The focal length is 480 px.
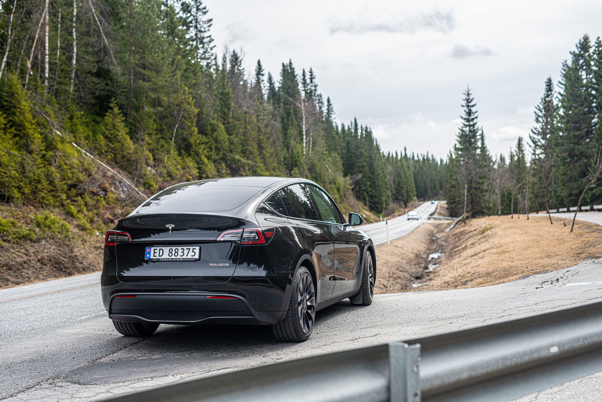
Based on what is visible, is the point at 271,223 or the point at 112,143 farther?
the point at 112,143

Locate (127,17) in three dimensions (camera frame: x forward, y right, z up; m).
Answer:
(31.20, -11.31, 11.95)

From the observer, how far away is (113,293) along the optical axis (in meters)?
4.62

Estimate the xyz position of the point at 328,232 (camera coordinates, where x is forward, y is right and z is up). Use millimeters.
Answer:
(5977, 344, -388)

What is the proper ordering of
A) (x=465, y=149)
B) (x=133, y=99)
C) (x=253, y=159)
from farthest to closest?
(x=465, y=149) → (x=253, y=159) → (x=133, y=99)

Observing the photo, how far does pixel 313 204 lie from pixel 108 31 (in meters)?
24.6

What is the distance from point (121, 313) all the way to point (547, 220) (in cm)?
3227

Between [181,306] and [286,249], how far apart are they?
112cm

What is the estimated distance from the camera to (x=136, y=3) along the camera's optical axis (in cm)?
3244

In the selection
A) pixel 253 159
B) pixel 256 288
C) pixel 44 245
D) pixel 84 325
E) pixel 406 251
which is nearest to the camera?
pixel 256 288

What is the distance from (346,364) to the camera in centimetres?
167

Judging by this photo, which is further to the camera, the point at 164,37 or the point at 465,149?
the point at 465,149

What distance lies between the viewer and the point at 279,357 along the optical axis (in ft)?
14.0

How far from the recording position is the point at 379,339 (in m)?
4.66

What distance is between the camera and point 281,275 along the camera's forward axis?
4.54 meters

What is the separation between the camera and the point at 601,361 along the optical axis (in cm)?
232

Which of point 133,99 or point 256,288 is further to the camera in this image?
point 133,99

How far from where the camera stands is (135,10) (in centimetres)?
3162

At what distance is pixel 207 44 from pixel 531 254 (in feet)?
159

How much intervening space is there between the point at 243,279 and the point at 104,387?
55.0 inches

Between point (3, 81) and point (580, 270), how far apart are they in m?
21.3

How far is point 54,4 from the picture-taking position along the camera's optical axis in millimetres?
23266

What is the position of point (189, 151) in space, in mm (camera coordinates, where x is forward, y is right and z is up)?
(35844, -8364, 3680)
